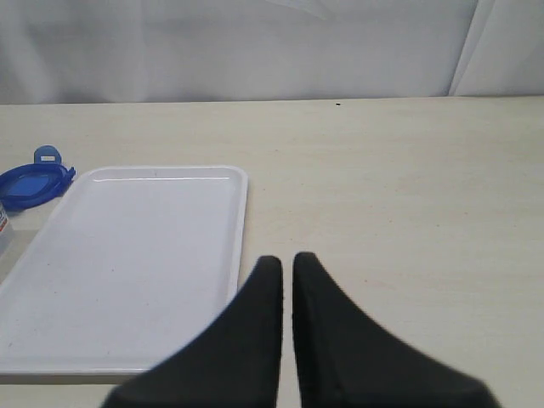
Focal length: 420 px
> How far does the camera sit from the spot at (392, 96)?
696 mm
> What depth does the camera see the spot at (481, 23) at?
613 mm
> From where this photo was taken, how far away is the spot at (74, 326)?
335 mm
> In three-dimensional space, how far apart are the spot at (392, 96) and the spot at (481, 23)?
159 mm
> I'd like the distance from the camera to the spot at (155, 229).
430 mm
